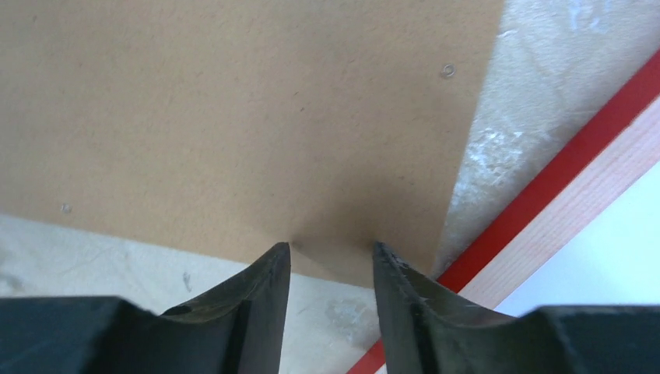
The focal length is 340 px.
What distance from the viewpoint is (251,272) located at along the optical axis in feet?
0.339

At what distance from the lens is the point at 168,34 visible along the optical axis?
5.24 inches

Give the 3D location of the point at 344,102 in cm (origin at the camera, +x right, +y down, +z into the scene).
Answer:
(0.3, -3.5, 13.4)

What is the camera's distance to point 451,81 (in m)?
0.125

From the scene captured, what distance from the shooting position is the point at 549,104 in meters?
0.122

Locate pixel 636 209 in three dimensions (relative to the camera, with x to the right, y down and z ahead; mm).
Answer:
(117, 7, 130)

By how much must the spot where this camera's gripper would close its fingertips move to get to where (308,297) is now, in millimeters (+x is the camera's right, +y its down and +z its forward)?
(-12, 28, 24)

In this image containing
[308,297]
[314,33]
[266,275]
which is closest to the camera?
[266,275]

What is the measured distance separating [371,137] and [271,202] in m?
0.054

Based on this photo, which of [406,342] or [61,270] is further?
[61,270]

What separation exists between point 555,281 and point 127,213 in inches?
8.10

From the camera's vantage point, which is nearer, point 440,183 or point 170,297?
point 440,183

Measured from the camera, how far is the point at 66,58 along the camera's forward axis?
0.144 metres

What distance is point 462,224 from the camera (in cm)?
14.4

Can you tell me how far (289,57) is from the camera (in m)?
0.130

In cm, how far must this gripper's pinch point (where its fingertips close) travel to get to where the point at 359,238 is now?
1.5

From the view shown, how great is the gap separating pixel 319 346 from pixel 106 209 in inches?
5.24

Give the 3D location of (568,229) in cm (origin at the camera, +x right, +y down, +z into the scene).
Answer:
(8.2, 1.3, 11.8)

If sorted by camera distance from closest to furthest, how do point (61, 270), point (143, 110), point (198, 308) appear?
point (198, 308) < point (143, 110) < point (61, 270)

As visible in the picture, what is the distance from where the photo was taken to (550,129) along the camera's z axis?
0.125m

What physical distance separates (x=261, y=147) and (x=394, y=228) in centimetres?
6.8

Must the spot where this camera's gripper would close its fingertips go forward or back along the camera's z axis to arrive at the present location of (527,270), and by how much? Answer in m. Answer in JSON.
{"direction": "back", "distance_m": 0.022}

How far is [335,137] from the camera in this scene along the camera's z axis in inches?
5.47

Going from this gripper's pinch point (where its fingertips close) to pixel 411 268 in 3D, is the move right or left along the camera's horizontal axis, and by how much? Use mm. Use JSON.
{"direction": "right", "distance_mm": 26}

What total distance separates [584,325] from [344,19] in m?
0.120

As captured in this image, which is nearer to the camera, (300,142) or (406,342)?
(406,342)

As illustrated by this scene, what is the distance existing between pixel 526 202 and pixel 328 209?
80 mm
